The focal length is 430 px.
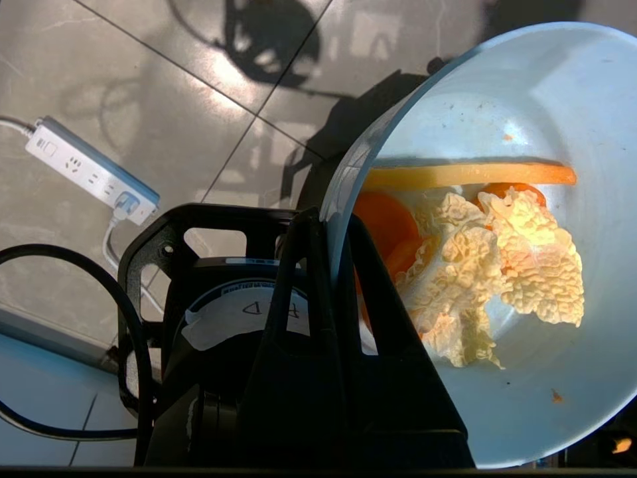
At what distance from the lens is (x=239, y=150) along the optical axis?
0.695 metres

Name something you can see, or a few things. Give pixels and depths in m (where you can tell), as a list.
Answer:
- white power strip (90, 169): 0.650 m
- pale blue-white dish (613, 278)

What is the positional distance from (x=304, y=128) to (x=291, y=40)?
0.427ft

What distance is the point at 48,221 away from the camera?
71.9 centimetres

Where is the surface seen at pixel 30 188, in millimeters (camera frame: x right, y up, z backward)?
(-484, 85, -682)

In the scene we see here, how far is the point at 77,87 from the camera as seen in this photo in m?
0.613

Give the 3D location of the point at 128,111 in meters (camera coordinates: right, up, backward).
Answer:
(-0.293, 0.195, -0.640)

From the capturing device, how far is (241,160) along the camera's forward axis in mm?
704

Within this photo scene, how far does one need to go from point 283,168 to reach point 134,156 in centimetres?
24.3

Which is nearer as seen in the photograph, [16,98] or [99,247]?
[16,98]

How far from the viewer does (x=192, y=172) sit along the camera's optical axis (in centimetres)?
70.6

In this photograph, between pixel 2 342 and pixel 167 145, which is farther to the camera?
pixel 2 342

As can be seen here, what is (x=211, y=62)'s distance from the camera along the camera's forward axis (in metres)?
0.624

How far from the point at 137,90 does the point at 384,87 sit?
0.375m

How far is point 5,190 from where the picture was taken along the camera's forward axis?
0.681 metres

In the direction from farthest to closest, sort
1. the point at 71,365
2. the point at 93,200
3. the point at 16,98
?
the point at 71,365, the point at 93,200, the point at 16,98

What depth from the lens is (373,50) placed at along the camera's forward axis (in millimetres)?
649

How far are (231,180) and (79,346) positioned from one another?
0.514 metres
